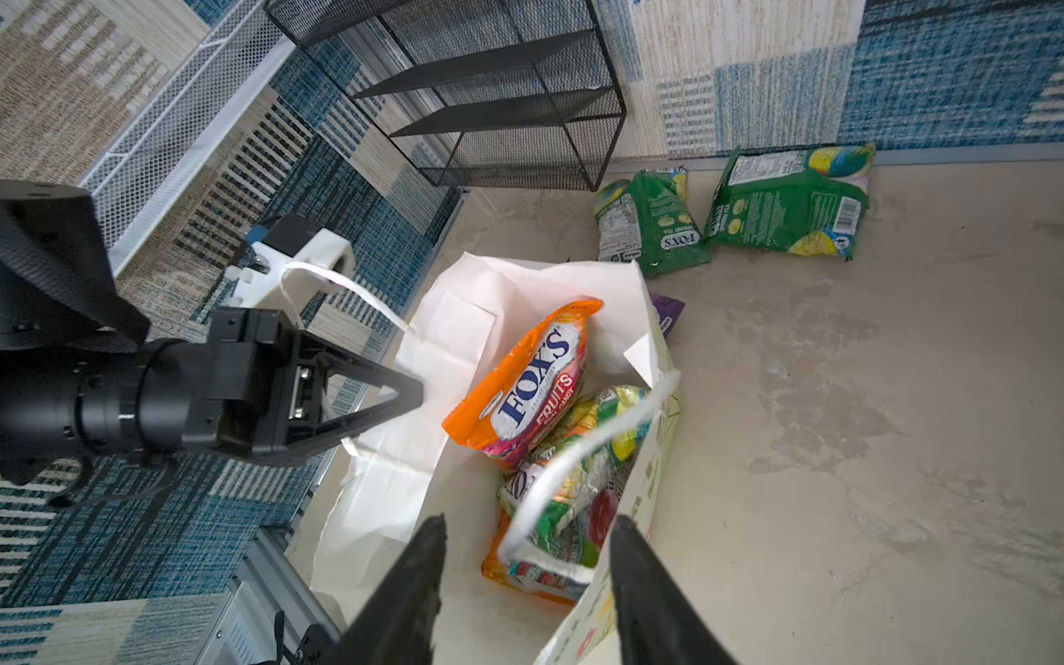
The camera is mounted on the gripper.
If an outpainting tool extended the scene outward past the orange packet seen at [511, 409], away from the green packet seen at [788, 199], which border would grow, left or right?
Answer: left
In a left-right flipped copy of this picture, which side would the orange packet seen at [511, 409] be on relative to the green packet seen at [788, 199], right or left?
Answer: right
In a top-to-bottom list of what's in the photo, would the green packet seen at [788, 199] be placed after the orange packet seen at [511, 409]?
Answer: no
